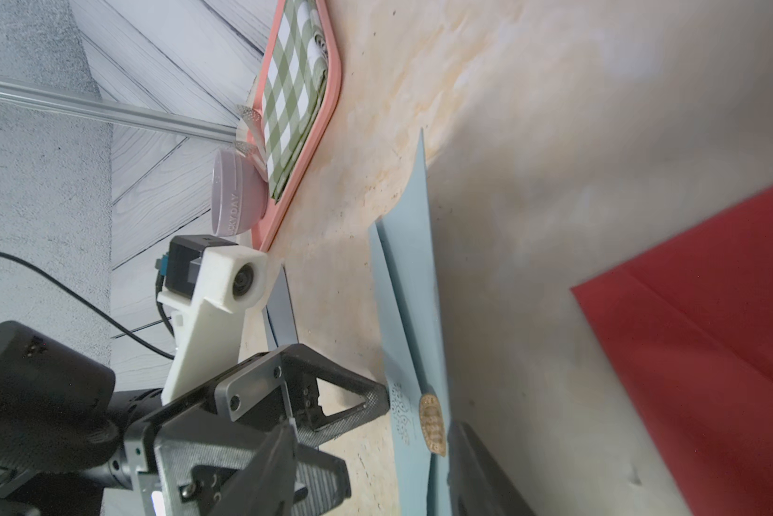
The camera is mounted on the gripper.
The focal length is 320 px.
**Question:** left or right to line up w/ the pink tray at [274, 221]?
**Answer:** Left.

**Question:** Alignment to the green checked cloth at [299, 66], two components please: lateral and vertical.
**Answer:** Left 2.9 inches, then up 3.9 inches.

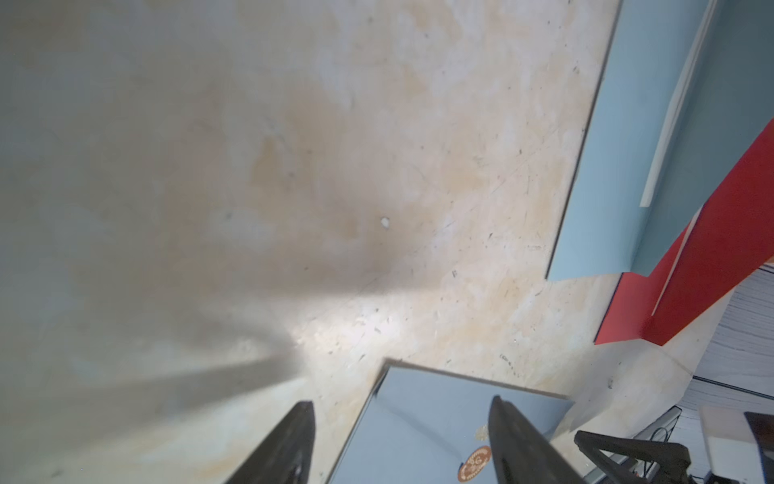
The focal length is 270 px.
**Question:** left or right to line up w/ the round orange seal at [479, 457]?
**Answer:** Right.

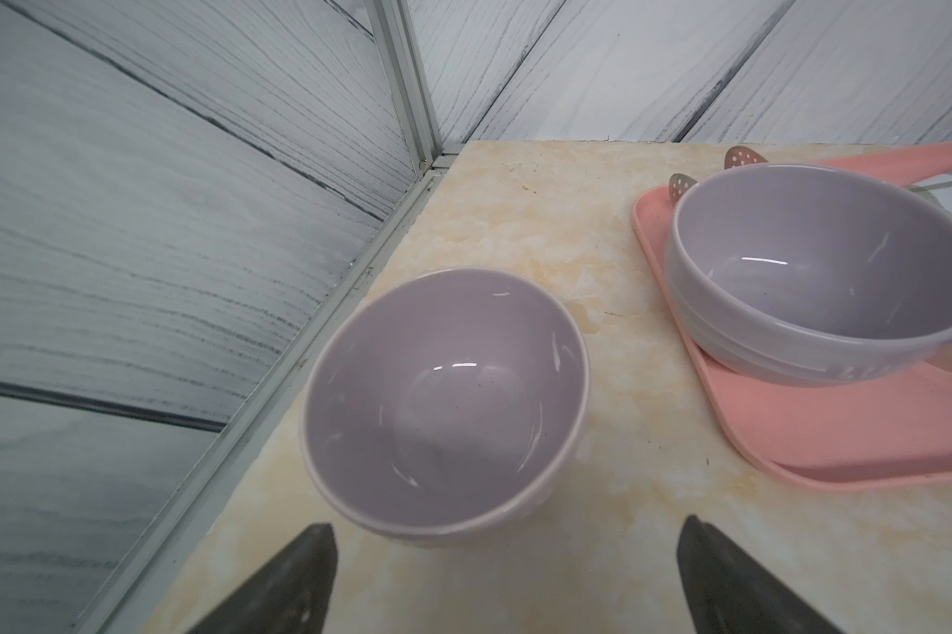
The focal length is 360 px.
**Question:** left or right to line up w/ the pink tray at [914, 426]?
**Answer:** Right.

